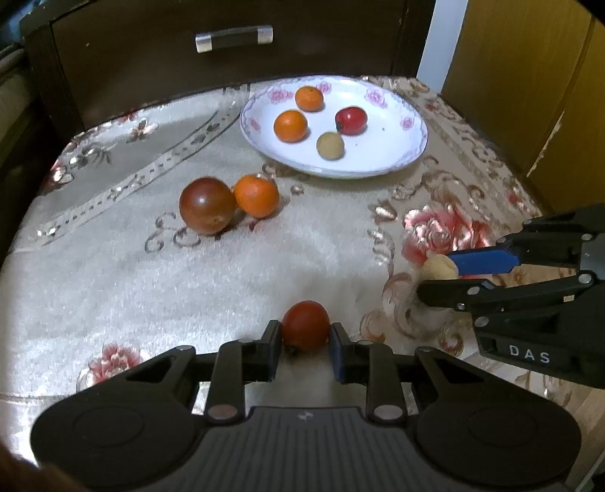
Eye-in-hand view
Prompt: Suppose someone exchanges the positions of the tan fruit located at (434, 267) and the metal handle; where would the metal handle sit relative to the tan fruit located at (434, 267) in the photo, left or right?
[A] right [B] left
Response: [A]

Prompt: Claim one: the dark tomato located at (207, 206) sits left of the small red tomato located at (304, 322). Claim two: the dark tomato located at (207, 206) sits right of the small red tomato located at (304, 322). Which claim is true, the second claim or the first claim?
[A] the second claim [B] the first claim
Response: [B]

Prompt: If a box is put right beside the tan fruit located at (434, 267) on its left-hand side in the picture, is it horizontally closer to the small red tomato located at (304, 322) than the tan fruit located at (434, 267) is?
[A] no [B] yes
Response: [B]

